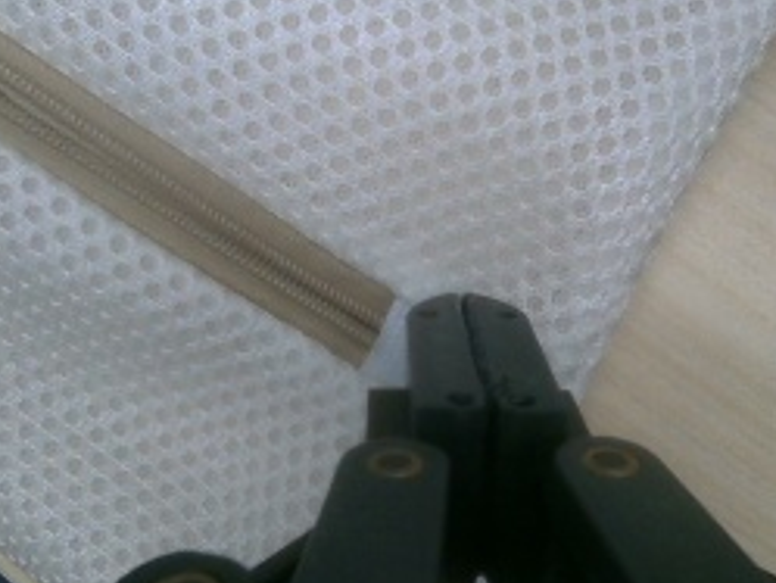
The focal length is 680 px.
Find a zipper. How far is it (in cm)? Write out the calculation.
Pixel: (166, 194)
Edges: (42, 163), (88, 92)
Apparent span = sqrt((88 - 42)^2 + (163 - 92)^2) = 85 px
Real span: about 1.4 cm
Depth = focal length * real span / apparent span = 680 * 1.4 / 85 = 11.2 cm
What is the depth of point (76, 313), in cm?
11.4
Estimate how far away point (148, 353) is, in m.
0.114
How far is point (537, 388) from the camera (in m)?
0.073
